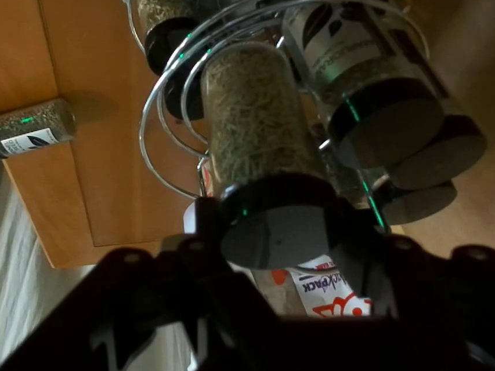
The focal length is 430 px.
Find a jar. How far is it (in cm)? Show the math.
Location: (17, 131)
Edges: (19, 109), (31, 149)
Size in pixels = √((31 − 19)² + (149 − 109)²) = 42 px
Actual size ≈ 4.4 cm
Depth = focal length × actual size / size in pixels = 430 × 4.4 / 42 = 45.0 cm
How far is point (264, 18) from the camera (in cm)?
22.7
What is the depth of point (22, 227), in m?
1.321
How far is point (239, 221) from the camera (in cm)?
14.6
